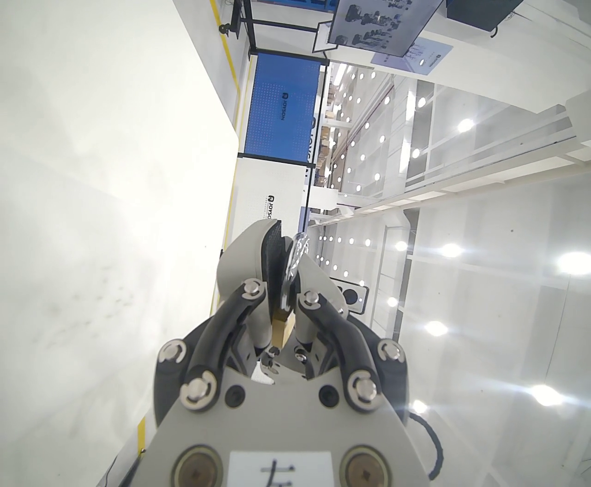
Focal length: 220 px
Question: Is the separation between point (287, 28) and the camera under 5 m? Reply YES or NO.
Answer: YES

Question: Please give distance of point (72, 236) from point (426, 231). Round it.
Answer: ~9.2 m

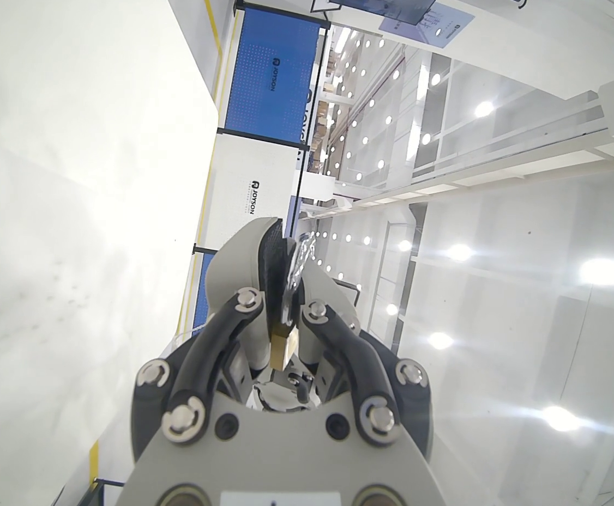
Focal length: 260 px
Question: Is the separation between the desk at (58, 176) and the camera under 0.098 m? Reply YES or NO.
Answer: NO

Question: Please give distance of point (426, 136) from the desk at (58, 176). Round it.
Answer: ~9.4 m

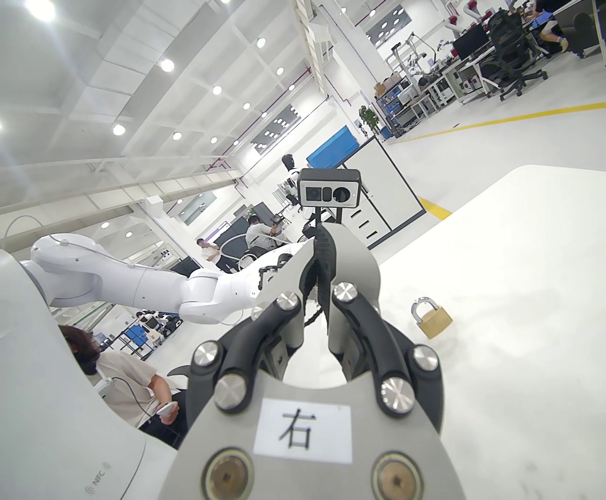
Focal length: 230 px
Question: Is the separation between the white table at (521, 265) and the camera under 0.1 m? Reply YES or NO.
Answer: NO

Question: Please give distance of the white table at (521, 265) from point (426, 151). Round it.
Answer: ~4.0 m

